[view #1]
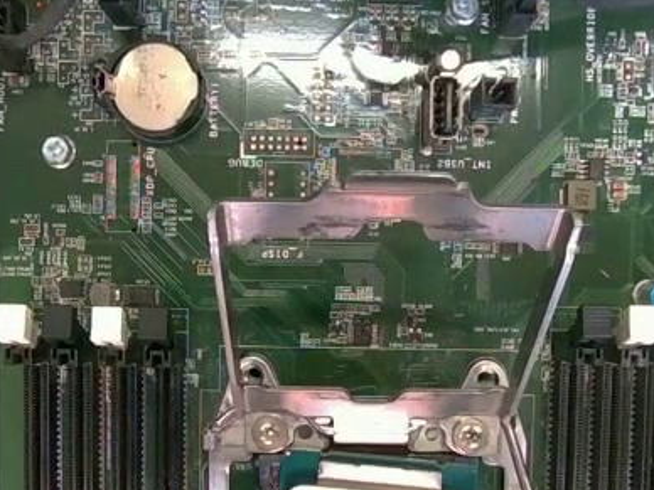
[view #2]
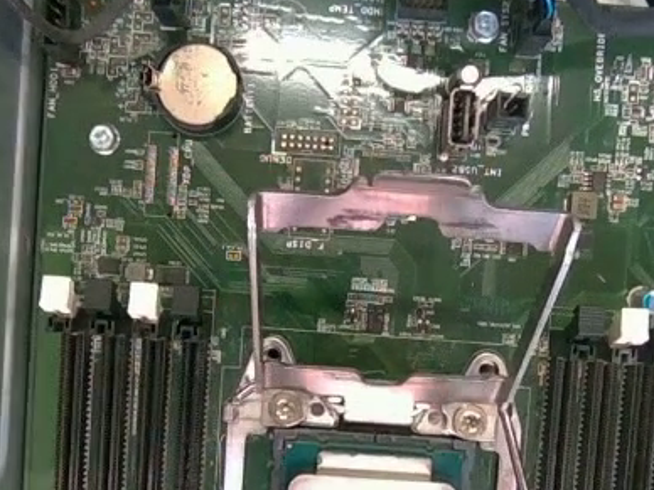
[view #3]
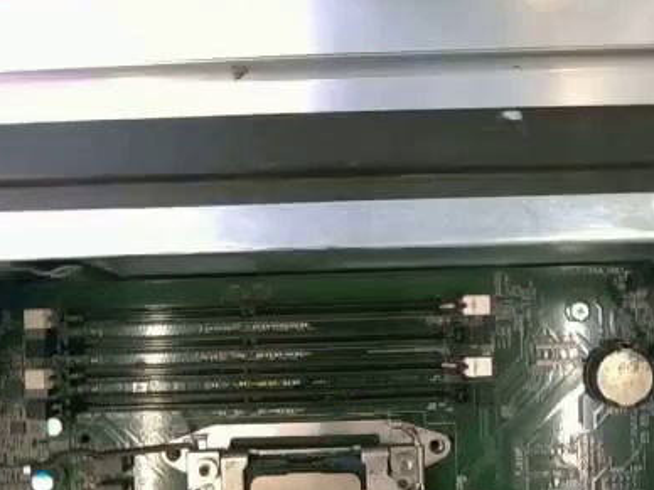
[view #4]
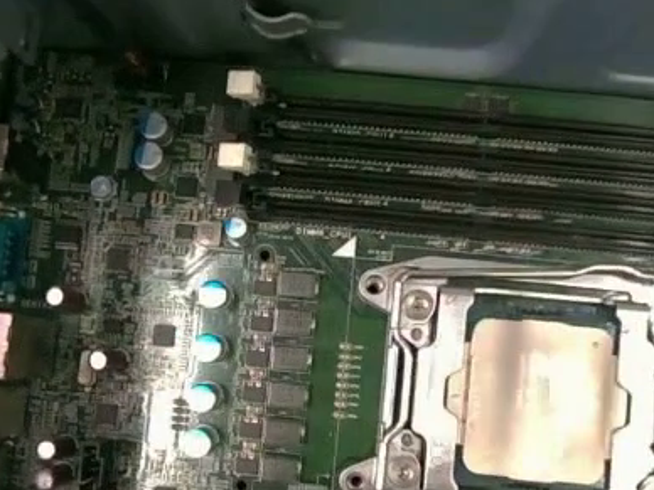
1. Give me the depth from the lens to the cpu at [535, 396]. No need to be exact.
Estimated at 18 cm.
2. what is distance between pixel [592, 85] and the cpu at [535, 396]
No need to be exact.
roughly 9 cm
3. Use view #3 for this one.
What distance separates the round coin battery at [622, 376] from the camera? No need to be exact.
Estimated at 23 cm.
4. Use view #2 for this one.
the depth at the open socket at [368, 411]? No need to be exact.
I'd estimate 17 cm.
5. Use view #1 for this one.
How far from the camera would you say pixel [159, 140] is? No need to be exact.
About 16 cm from the camera.
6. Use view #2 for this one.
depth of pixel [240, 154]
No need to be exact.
Pixel [240, 154] sits about 18 cm away.
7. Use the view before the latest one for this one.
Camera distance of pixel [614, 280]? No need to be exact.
Roughly 24 cm.
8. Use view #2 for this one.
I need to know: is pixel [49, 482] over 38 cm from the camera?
Nope
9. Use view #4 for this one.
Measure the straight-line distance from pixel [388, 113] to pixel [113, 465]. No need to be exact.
Just about 13 cm.
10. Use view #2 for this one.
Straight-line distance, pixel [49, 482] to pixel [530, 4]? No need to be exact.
It comes to 18 cm.
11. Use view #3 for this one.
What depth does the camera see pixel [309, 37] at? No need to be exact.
Estimated at 28 cm.
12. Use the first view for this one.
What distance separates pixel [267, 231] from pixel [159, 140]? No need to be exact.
Just about 6 cm.
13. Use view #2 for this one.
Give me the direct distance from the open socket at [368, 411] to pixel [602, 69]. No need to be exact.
About 11 cm, straight-line.
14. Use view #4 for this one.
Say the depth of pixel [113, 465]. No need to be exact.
It's 19 cm away.
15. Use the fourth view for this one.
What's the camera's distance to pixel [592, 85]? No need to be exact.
The camera is 20 cm from pixel [592, 85].
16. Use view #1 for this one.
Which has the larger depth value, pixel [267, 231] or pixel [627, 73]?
Pixel [627, 73] is deeper.
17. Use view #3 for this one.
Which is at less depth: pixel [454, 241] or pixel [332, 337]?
Pixel [454, 241] is in front.
